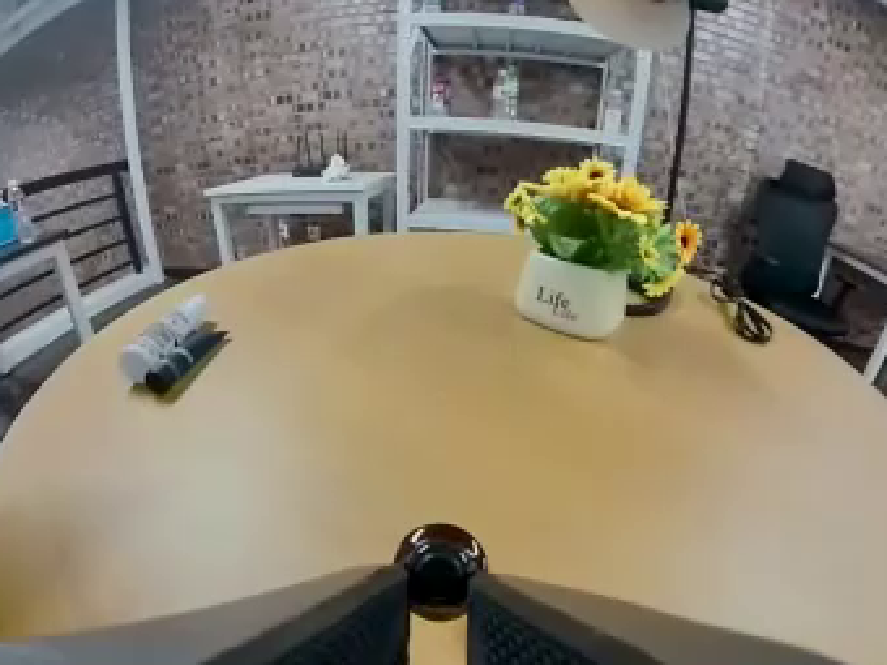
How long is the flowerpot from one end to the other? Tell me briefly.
About 0.13 metres.

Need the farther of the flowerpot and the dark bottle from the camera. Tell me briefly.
My answer is the flowerpot.

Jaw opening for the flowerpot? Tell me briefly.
About 0.07 metres across.

